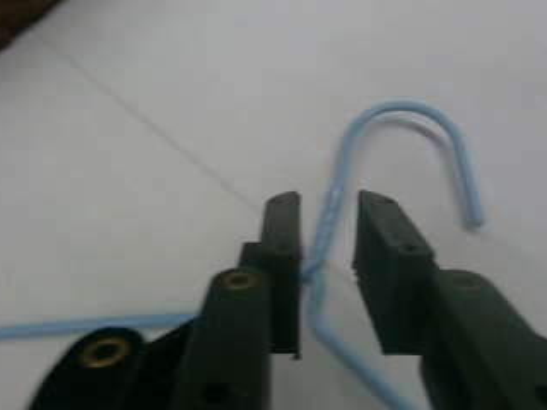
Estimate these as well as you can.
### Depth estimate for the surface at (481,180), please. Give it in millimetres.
approximately 146 millimetres

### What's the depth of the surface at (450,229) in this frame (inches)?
approximately 5.6 inches

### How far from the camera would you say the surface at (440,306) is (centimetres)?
approximately 6.3 centimetres

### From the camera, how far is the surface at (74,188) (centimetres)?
approximately 18.3 centimetres

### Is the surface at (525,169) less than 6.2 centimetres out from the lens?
no

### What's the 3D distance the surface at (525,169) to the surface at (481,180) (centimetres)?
approximately 1.8 centimetres

